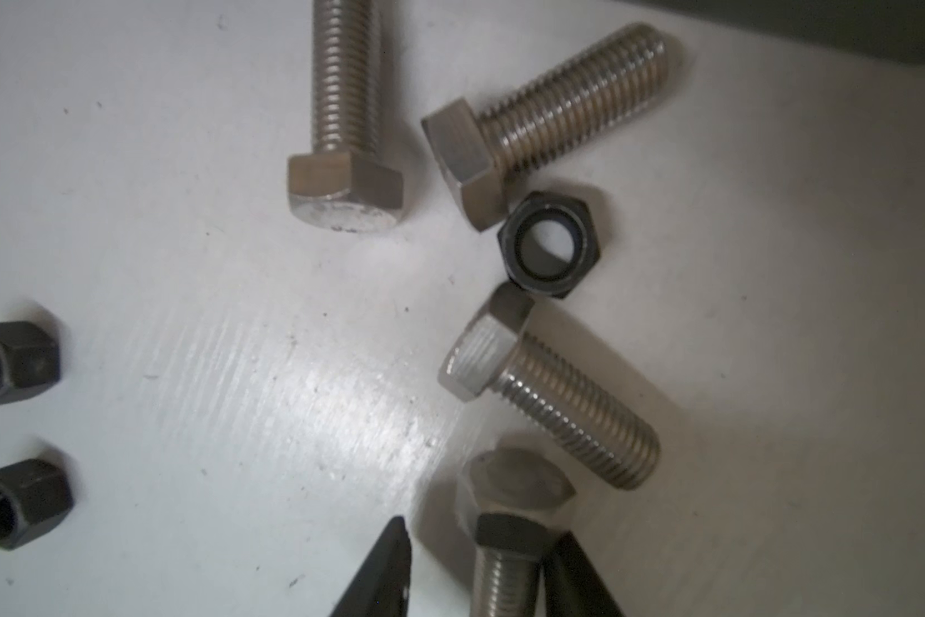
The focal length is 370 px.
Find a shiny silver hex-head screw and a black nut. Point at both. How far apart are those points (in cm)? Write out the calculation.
Shiny silver hex-head screw: at (498, 357), depth ~ 7.4 cm
Black nut: at (546, 274), depth ~ 9.0 cm
Difference across the image ~ 2.2 cm
Depth difference = 9.0 - 7.4 = 1.6 cm
Straight-line distance = sqrt(difference across the image**2 + depth difference**2) = sqrt(2.2**2 + 1.6**2) = 2.7 cm
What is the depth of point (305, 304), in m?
0.099
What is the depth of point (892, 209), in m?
0.081
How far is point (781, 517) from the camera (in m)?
0.088
